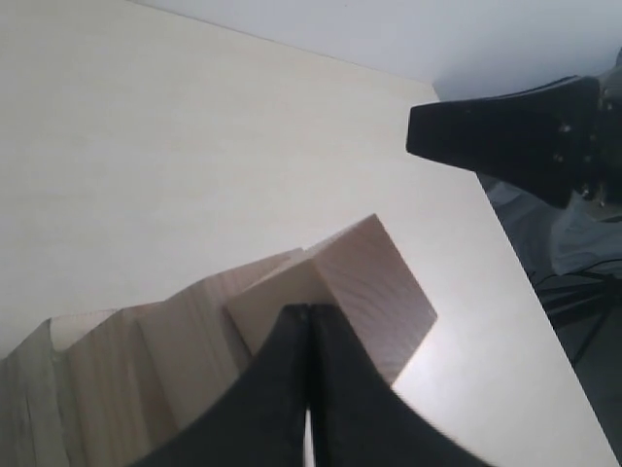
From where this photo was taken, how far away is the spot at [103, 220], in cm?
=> That's 34.2 cm.
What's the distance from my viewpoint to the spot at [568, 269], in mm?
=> 1840 mm or so.
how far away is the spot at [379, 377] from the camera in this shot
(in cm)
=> I'd say 8.4 cm.
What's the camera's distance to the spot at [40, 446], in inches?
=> It's 8.8 in away.
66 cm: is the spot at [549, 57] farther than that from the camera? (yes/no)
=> yes
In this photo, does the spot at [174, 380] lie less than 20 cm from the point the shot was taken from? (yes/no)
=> yes
